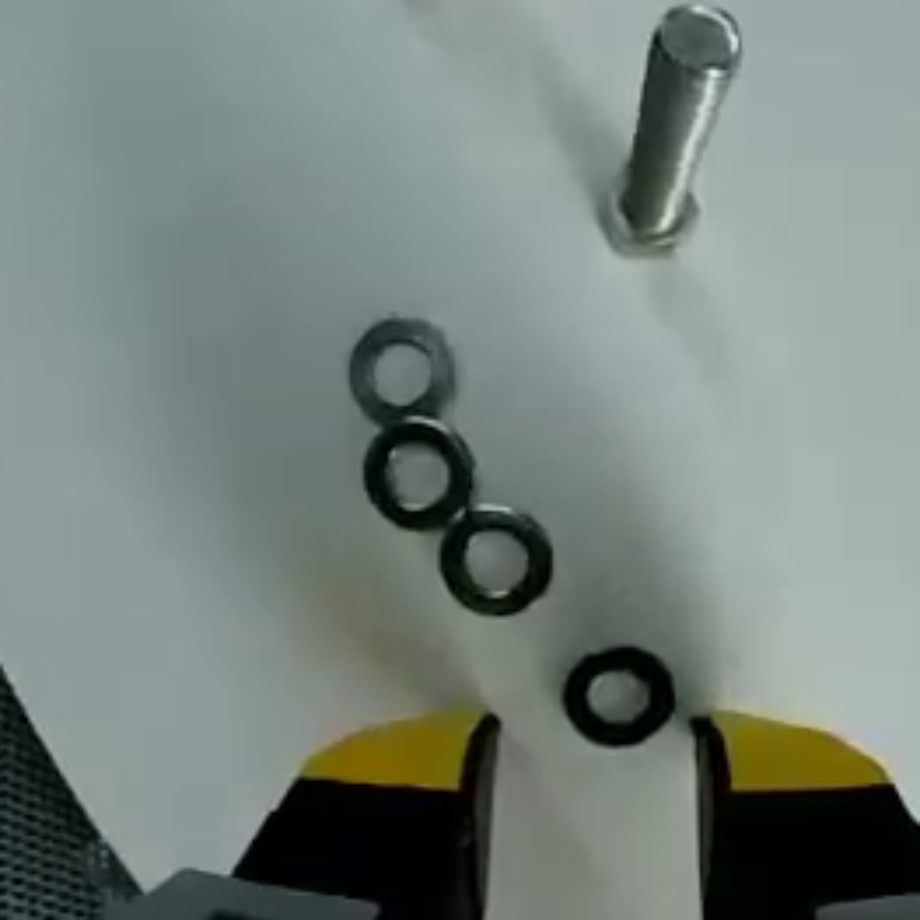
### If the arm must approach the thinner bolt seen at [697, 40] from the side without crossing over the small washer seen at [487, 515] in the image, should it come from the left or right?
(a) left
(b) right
(b) right

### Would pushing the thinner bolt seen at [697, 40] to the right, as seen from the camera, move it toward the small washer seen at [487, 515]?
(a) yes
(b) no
(b) no

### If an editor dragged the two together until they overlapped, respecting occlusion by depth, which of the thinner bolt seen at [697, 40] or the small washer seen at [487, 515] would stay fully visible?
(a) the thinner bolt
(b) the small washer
(a) the thinner bolt

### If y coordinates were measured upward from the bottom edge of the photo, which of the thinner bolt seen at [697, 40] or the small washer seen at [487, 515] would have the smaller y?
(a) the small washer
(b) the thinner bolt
(a) the small washer

